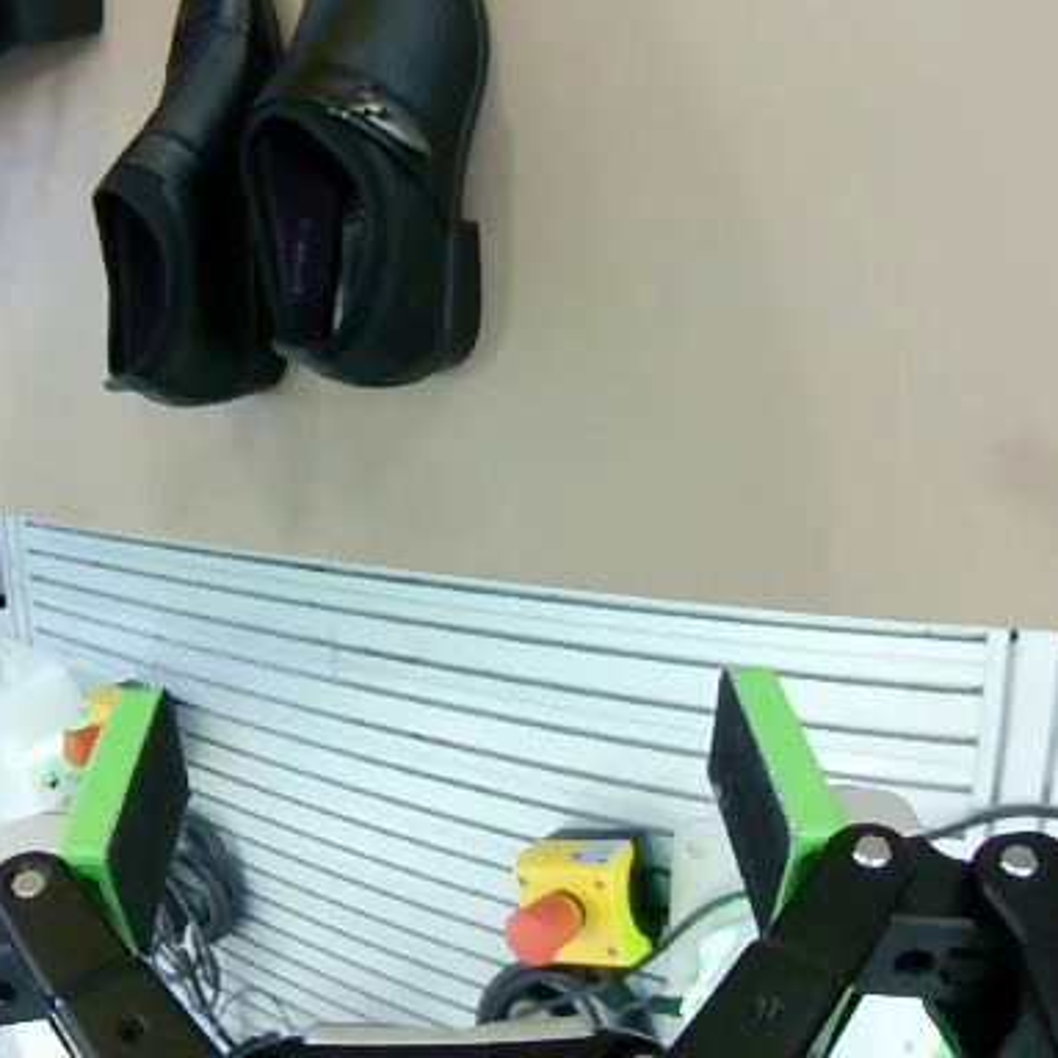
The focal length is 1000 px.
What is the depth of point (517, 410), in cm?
47.7
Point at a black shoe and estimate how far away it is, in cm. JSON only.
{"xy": [354, 153], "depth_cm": 41.3}
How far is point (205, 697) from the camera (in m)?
0.869
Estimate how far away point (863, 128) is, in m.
0.362
